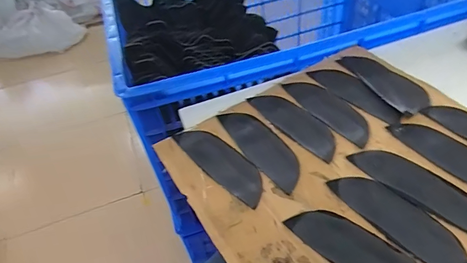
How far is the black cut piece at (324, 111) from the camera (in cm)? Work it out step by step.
Endpoints: (283, 84), (366, 144)
True span ≈ 13.5 cm
Apparent span = √((366 − 283)² + (144 − 84)²) = 102 px
Focal length ≈ 350 px
Depth = focal length × true span ÷ apparent span = 350 × 13.5 ÷ 102 = 46.3 cm
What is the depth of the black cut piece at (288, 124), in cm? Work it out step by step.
Endpoints: (248, 99), (333, 155)
True span ≈ 13.2 cm
Apparent span = √((333 − 248)² + (155 − 99)²) = 102 px
Depth = focal length × true span ÷ apparent span = 350 × 13.2 ÷ 102 = 45.3 cm
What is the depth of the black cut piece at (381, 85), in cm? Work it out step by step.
Endpoints: (344, 56), (424, 108)
True span ≈ 13.2 cm
Apparent span = √((424 − 344)² + (108 − 56)²) = 95 px
Depth = focal length × true span ÷ apparent span = 350 × 13.2 ÷ 95 = 48.6 cm
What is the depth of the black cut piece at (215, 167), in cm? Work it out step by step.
Endpoints: (175, 134), (258, 203)
True span ≈ 13.0 cm
Apparent span = √((258 − 175)² + (203 − 134)²) = 108 px
Depth = focal length × true span ÷ apparent span = 350 × 13.0 ÷ 108 = 42.1 cm
